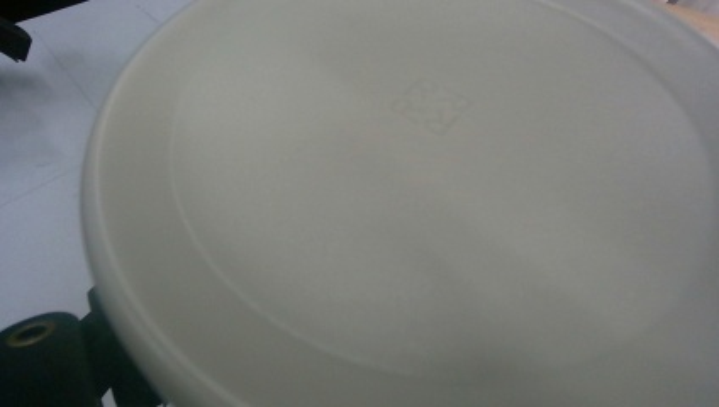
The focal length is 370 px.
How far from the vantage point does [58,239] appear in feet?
0.700

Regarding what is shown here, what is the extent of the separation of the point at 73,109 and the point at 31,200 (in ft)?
0.303

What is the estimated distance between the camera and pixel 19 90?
30.4 centimetres

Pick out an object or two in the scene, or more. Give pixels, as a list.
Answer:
- lid (424,211)

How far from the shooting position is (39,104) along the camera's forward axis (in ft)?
0.960

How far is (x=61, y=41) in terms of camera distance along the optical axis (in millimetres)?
347

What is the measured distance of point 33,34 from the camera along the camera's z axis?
35.4cm

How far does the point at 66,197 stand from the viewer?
23.3 centimetres

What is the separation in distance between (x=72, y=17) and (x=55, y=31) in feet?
0.087

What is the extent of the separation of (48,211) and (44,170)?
40 millimetres

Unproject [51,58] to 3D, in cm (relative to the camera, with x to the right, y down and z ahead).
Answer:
(-27.7, -13.0, 33.0)

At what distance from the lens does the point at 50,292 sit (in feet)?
0.635

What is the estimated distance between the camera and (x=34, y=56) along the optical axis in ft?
1.091

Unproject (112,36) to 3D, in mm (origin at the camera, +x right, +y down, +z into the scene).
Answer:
(-235, -159, 349)
